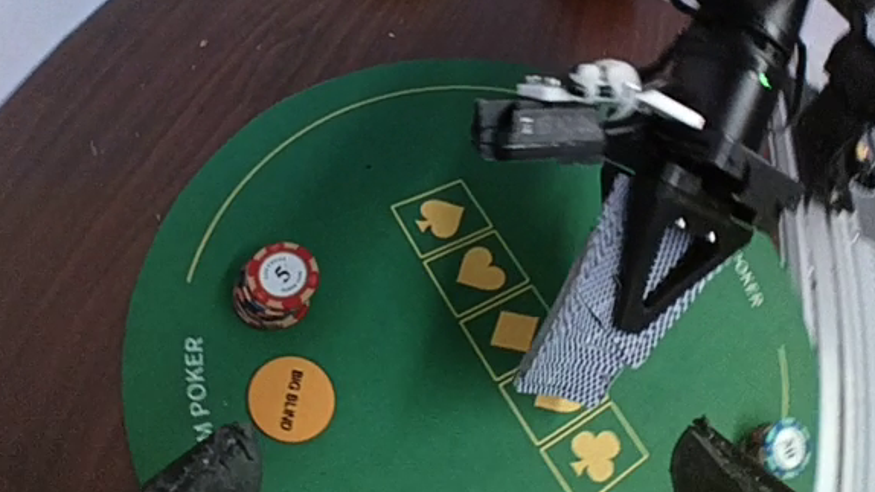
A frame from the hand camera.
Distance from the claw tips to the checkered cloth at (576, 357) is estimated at 0.158 m.
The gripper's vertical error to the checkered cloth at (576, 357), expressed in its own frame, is 0.085 m down.
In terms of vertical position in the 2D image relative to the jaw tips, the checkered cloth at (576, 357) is further up.
